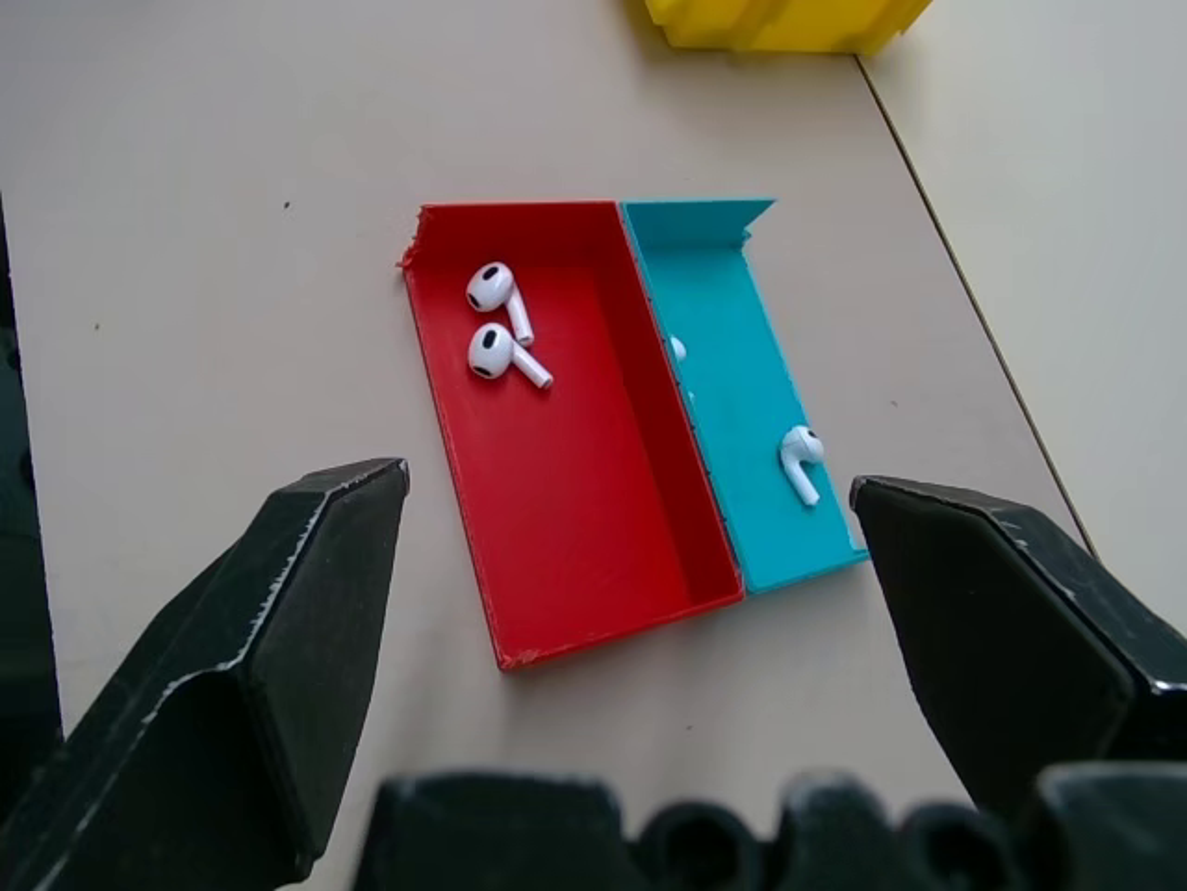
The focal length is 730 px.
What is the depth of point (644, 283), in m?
0.257
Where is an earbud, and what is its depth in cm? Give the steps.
Pixel: (492, 286)
Edge pixels: (476, 273), (531, 328)
Size in pixels = sqrt((531 - 476)**2 + (328 - 273)**2) = 78 px
True size ~ 2.7 cm
Depth = focal length * true size / size in pixels = 730 * 2.7 / 78 = 25.3 cm
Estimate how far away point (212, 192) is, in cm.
24.8
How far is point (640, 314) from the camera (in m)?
0.259
